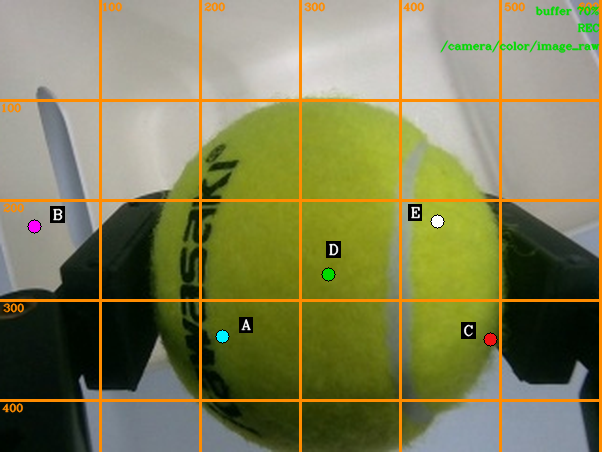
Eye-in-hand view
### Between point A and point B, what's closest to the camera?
point A

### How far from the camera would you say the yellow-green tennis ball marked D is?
about 6.1 centimetres

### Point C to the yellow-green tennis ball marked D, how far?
about 3.4 centimetres

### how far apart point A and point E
about 3.8 centimetres

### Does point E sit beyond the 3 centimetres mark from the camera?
yes

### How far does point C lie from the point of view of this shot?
about 7.3 centimetres

